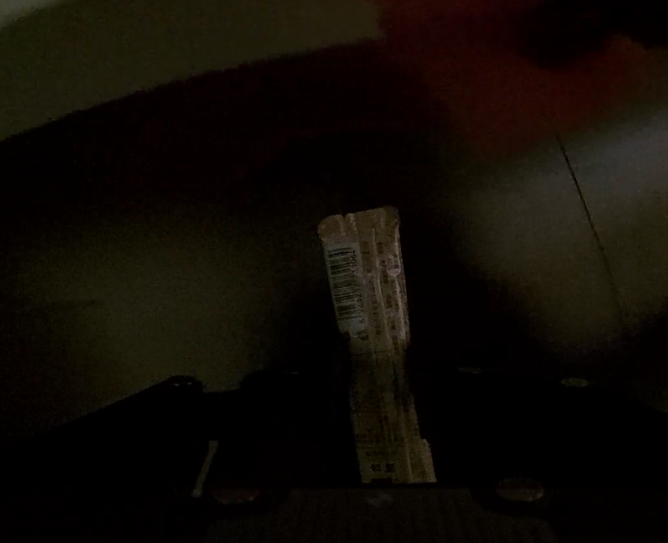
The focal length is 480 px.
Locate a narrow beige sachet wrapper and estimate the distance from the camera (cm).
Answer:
(367, 293), 12.9 cm

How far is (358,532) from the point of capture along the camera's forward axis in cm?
5.7

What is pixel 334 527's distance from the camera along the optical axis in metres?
0.058

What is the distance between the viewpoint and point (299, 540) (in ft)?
0.183

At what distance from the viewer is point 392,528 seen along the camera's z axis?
57mm

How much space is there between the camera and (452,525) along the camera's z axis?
5.6 cm

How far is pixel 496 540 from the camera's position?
2.08 inches
